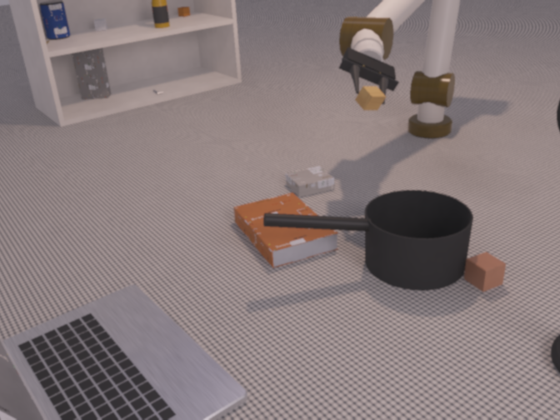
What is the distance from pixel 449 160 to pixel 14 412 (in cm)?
105.7

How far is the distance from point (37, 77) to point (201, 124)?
0.57m

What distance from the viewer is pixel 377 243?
907mm

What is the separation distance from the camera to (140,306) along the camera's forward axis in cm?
88.2

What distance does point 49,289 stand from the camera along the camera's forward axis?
954 mm

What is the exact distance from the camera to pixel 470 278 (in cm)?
91.1

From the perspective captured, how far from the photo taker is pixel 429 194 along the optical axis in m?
1.00

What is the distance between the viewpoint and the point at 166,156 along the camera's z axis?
1.46 metres

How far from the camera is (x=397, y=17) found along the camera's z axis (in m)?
1.24

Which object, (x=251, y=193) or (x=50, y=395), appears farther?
(x=251, y=193)

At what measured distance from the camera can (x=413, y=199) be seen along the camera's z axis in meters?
1.01

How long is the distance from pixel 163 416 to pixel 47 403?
155 millimetres

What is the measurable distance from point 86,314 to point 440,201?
0.61 metres

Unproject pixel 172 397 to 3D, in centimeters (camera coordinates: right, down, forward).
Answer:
(-13.4, 23.5, 71.1)

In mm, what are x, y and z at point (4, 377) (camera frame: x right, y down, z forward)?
(-339, 206, 693)

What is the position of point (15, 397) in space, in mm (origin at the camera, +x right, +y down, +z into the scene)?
(-311, 221, 662)

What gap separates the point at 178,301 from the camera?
2.981ft

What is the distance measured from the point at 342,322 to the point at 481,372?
0.656 ft

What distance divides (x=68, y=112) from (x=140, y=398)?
1.32m
